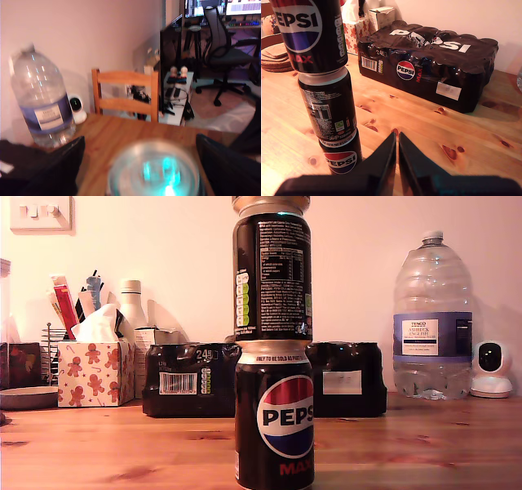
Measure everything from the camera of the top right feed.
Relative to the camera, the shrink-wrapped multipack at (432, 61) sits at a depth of 47.7 cm.
